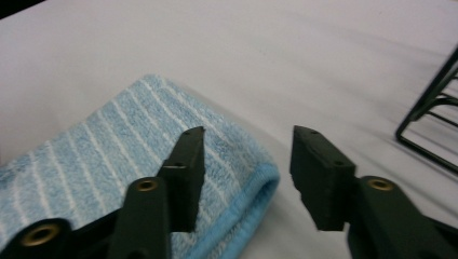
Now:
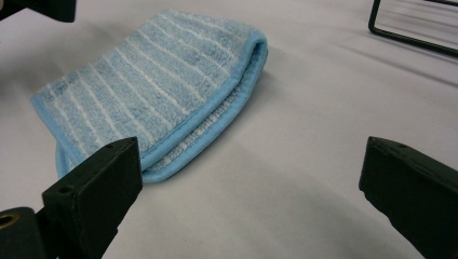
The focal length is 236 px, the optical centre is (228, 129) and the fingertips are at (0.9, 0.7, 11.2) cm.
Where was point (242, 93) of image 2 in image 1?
[243, 231]
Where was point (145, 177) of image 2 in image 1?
out of view
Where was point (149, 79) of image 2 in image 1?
[122, 189]
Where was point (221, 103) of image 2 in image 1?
[216, 244]
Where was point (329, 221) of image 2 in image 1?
out of view
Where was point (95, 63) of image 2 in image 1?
[55, 143]
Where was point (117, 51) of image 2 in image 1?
[85, 128]
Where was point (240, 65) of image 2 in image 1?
[243, 200]
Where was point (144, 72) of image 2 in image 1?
[116, 175]
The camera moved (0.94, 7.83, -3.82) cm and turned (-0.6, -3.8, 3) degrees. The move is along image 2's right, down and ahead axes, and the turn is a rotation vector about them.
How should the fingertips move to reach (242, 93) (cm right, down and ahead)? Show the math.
Same point in image 1: (243, 231)
Lens distortion: small
Without the rotation = (243, 231) rotated by (0.6, 3.8, -3) degrees = (264, 227)
Parallax in y = 227 - 93 = 134 px
Pixels from centre = 227 - 129 = 98 px
Depth = (focal length * move down - pixels from centre * move ahead) / parallax = (236 * 7.83 - 98 * (-3.82)) / 134 = (1847.88 - (-374.36)) / 134 = 2222.24 / 134 = 16.6 cm
Right of the camera = (x - centre x) * depth / focal length = (242 - 228) * 16.6 / 236 = 1.0 cm
Down from the camera = (y - centre y) * depth / focal length = (93 - 129) * 16.6 / 236 = -2.5 cm
Offset = (right, down, depth) - fingertips = (1.0, -2.5, 16.6) - (0.9, 0.7, 11.2) = (0.1, -3.2, 5.4) cm
Between the fingers? no
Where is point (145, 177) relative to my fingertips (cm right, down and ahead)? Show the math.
Same point in image 1: out of view, so can't triangulate
Depth ≈ 15.0 cm
Right of the camera = (x - centre x) * depth / focal length = (145 - 228) * 15.0 / 236 = -5.3 cm
Down from the camera = (y - centre y) * depth / focal length = (177 - 129) * 15.0 / 236 = 3.1 cm
Offset = (right, down, depth) - fingertips = (-5.3, 3.1, 15.0) - (0.9, 0.7, 11.2) = (-6.2, 2.4, 3.8) cm
Between the fingers? no
